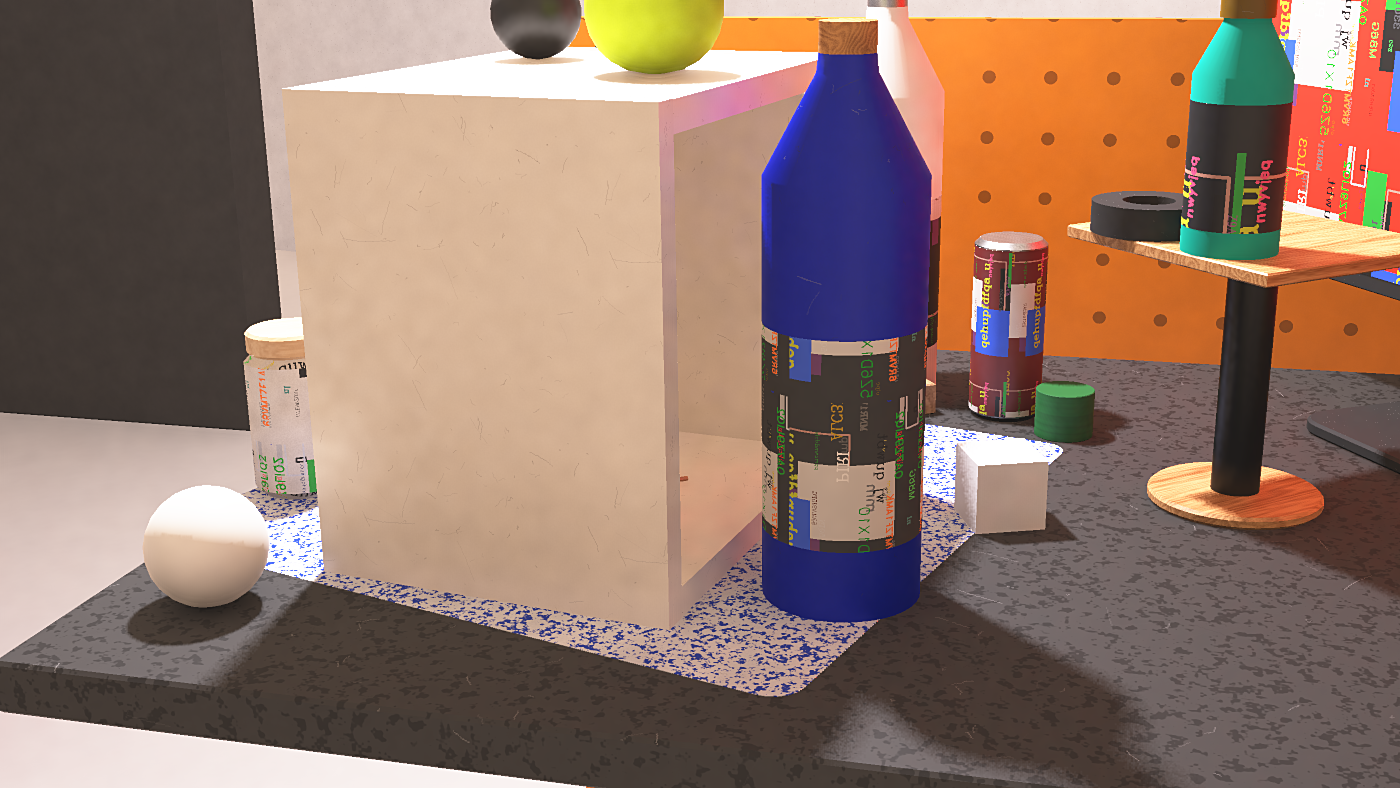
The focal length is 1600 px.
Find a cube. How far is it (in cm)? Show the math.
Position in the image: (1001, 486)
Edges: (955, 486), (1046, 486)
Apparent span = 1046 - 955 = 91 px
Actual span ≈ 5.6 cm
Distance = focal length * actual span / apparent span = 1600 * 5.6 / 91 = 98.5 cm
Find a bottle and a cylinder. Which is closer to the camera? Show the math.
Bottle: pixel (1238, 138), depth ≈ 88.5 cm
Cylinder: pixel (1064, 411), depth ≈ 113.0 cm
Depths: 88.5 < 113.0
Answer: bottle
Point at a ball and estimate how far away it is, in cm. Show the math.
Position in the image: (206, 546)
Edges: (143, 546), (268, 546)
Apparent span = 268 - 143 = 125 px
Actual span ≈ 6.5 cm
Distance = focal length * actual span / apparent span = 1600 * 6.5 / 125 = 83.2 cm
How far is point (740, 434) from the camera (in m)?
1.099
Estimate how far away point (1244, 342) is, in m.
0.979
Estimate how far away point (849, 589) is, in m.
0.850
